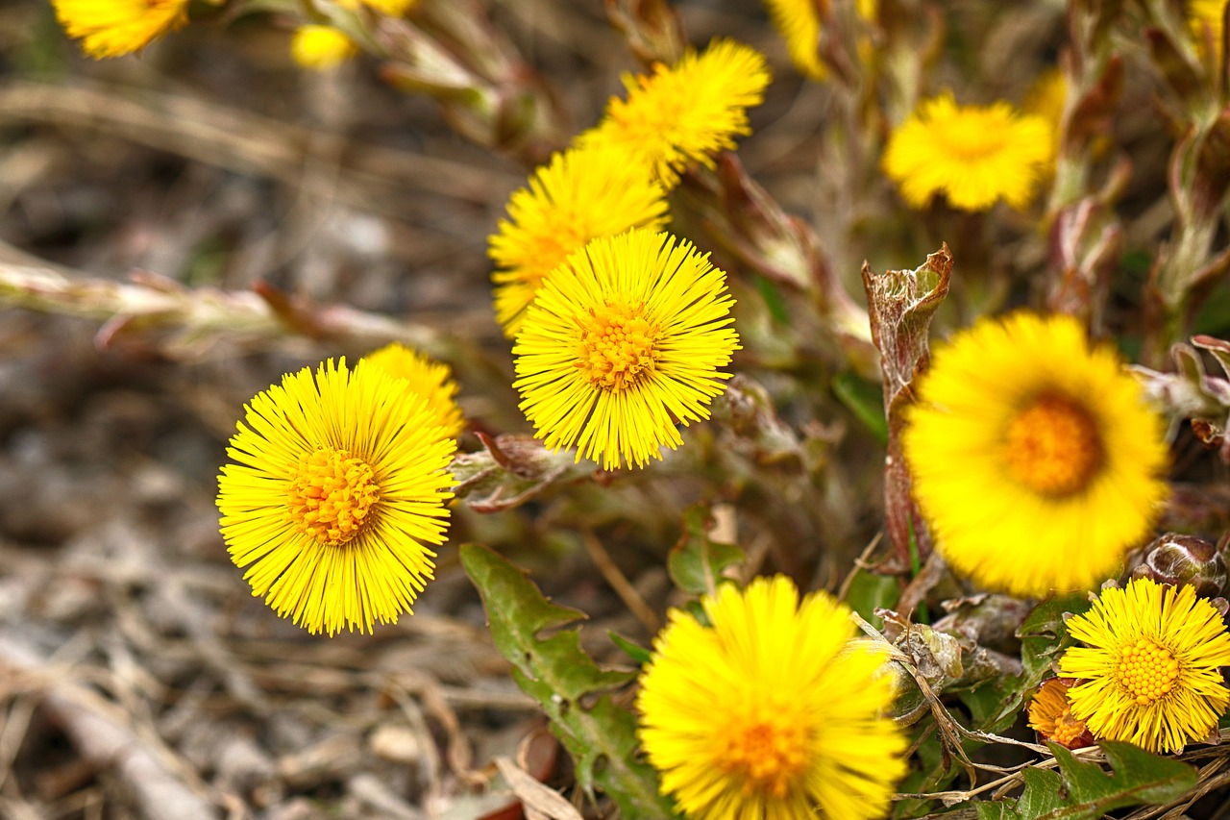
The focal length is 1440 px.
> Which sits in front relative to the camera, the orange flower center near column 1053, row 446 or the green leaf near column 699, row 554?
The orange flower center is closer.
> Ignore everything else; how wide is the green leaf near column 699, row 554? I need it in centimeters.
Around 0.9 centimeters across.
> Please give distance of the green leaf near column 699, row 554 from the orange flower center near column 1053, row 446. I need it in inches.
1.8 inches or so.
